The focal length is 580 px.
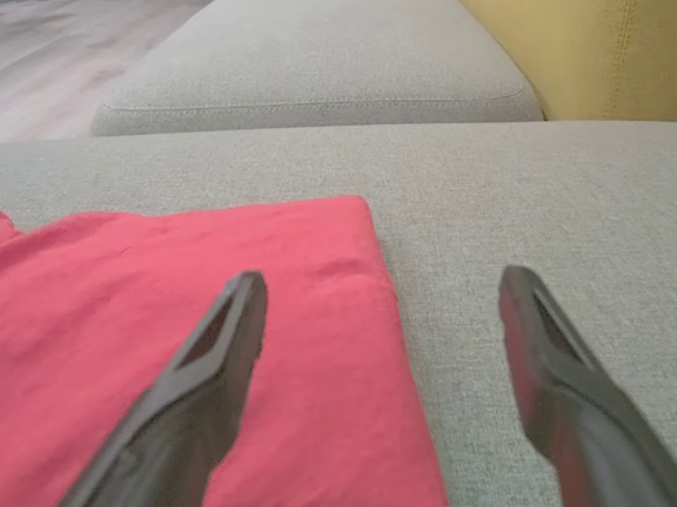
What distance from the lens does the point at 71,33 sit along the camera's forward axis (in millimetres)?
2787

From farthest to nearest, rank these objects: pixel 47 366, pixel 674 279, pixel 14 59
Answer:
pixel 14 59 → pixel 674 279 → pixel 47 366

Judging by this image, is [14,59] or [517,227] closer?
[517,227]

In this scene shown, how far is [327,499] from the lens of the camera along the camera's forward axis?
0.176 meters

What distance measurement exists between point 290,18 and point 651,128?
0.620m

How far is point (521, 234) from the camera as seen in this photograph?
313mm

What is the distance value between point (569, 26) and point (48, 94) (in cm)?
179.3

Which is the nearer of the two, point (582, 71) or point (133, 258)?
point (133, 258)

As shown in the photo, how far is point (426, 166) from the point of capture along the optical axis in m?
0.389

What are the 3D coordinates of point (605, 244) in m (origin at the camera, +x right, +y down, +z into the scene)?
(0.143, -0.005, 0.302)

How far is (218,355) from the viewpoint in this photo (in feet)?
0.290

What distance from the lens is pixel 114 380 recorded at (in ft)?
0.671

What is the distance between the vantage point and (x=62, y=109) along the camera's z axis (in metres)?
1.804

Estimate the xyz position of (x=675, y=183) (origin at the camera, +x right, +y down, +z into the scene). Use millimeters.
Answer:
(220, -46, 364)

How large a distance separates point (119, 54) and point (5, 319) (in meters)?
2.421

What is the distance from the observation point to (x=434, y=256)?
11.69 inches

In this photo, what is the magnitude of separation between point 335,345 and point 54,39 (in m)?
2.996

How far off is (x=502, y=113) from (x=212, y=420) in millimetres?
671

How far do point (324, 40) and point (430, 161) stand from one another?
458 millimetres

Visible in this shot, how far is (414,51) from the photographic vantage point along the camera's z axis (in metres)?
0.755

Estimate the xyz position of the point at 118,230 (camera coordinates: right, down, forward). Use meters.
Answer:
(-0.104, -0.011, 0.281)

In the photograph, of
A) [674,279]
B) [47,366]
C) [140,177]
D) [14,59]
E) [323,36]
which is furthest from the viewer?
[14,59]

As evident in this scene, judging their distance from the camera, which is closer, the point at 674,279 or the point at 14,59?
the point at 674,279
